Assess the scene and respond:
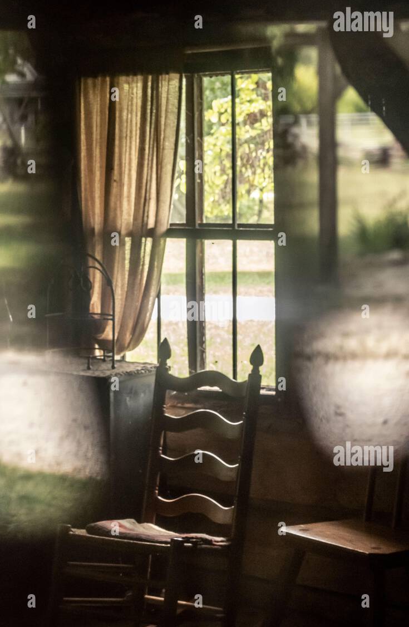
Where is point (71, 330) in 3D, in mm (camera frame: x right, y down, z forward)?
(-623, 80, 4527)

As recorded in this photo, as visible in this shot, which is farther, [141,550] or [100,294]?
[100,294]

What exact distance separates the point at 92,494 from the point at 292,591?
97 centimetres

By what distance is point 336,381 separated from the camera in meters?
4.09

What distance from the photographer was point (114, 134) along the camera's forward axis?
4.48 metres

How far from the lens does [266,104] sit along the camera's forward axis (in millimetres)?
4280

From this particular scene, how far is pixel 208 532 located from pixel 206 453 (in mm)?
783

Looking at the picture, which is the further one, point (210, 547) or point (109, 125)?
point (109, 125)

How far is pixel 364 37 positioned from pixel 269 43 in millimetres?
428

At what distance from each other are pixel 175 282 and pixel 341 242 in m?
0.89

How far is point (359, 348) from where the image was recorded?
4.02m

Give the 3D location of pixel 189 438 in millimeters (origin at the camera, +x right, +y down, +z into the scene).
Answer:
(-69, 574, 4428)

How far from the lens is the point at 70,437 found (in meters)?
4.29

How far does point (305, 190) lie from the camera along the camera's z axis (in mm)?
4126

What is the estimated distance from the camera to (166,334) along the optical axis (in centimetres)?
461

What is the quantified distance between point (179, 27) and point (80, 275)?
1205 mm

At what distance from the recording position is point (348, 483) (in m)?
4.05

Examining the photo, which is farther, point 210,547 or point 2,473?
point 2,473

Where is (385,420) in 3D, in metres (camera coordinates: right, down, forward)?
(0.75, 0.44, 3.98)

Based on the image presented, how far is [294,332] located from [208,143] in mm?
981

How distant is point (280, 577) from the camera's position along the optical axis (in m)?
3.50
